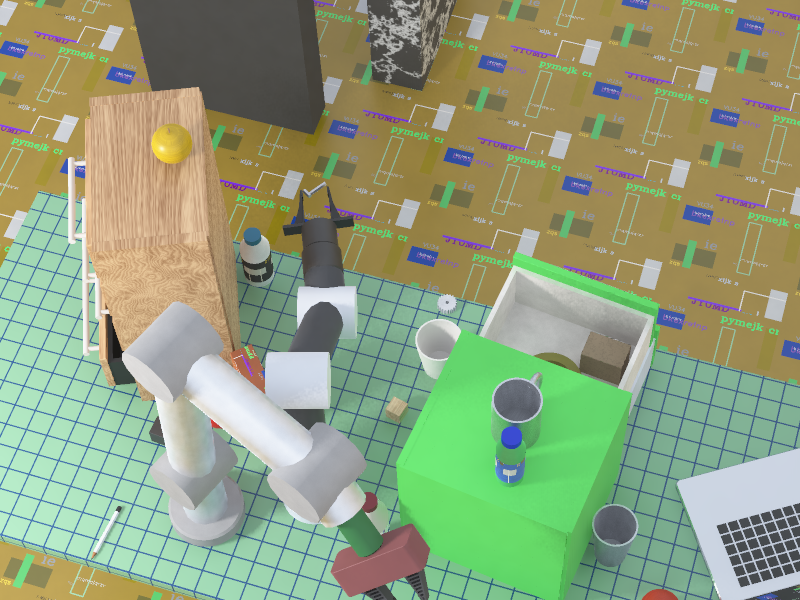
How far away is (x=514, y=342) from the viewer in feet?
9.621

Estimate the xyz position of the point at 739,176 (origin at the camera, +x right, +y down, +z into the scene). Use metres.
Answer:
(0.774, -0.282, 4.062)

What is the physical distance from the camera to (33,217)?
10.737ft

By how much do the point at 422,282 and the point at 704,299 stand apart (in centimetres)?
62.0

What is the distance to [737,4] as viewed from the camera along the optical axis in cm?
431.5

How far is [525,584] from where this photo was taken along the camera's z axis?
2851 mm

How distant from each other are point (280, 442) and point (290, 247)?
1.606 m

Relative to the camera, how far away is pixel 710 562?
288.0 cm

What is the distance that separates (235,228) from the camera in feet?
13.228

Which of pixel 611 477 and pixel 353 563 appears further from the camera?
pixel 611 477

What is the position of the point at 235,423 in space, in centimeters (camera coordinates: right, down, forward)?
(-22.4, 16.8, 242.5)

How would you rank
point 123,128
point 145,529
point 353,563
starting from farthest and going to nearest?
point 145,529 > point 123,128 > point 353,563

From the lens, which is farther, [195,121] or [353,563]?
[195,121]

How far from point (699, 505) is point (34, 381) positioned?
45.60 inches

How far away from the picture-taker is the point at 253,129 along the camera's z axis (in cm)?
417.0

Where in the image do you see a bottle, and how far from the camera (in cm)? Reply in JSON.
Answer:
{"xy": [510, 457], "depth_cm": 256.9}

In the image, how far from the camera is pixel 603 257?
3964 mm

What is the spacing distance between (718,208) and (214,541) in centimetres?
162.1
